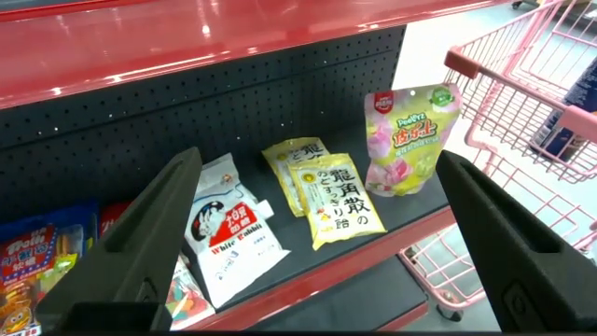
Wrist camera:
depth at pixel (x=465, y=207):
0.113 m
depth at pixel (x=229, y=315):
0.451 m
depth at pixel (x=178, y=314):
0.428 m
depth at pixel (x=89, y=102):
0.464 m
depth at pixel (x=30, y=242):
0.475 m
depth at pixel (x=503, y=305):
0.091 m
